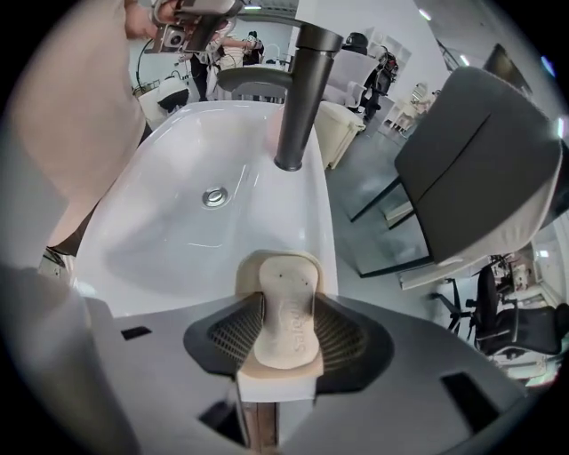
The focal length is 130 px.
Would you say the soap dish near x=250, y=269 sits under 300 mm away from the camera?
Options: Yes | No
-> Yes
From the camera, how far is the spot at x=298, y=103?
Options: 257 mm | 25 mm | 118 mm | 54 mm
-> 118 mm
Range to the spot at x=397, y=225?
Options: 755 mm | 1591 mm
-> 755 mm
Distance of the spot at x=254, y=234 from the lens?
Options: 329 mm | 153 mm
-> 153 mm
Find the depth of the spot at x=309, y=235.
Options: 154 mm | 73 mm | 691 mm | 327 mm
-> 154 mm
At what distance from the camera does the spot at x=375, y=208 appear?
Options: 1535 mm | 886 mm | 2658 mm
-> 886 mm
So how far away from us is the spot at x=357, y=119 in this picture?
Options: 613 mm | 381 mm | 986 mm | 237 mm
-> 613 mm
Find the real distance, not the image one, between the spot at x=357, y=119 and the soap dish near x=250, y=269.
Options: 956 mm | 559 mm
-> 956 mm
